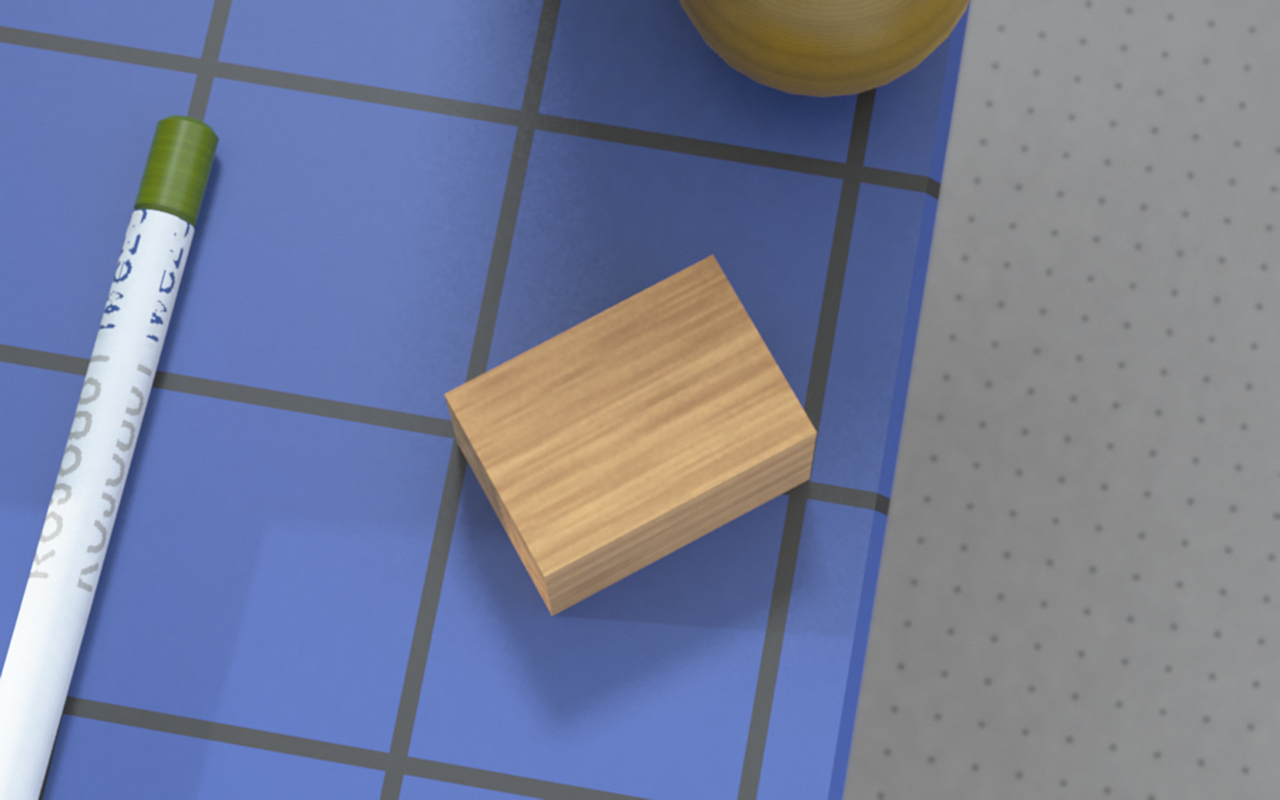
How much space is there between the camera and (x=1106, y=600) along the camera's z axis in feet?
4.321

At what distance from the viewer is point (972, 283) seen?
4.463ft

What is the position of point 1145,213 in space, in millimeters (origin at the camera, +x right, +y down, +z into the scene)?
(236, -87, 1369)

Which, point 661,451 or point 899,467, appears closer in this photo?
point 661,451

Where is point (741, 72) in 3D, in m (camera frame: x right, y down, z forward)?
(0.014, -0.045, 0.400)

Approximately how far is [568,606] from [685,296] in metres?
0.046

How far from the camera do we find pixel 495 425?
1.237ft

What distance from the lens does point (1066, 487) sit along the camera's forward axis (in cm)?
133.2

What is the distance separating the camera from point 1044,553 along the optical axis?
4.342 feet

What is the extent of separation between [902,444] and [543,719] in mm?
959

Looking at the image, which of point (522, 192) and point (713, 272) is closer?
point (713, 272)

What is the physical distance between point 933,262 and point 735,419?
3.271 feet

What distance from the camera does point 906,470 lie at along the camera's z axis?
4.381 ft

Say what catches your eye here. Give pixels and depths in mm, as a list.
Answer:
- block [632, 434]: 376 mm

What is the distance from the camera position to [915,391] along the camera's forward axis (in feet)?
4.416

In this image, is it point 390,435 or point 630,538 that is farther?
point 390,435

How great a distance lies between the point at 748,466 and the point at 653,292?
0.087 ft

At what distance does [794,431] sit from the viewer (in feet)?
1.234
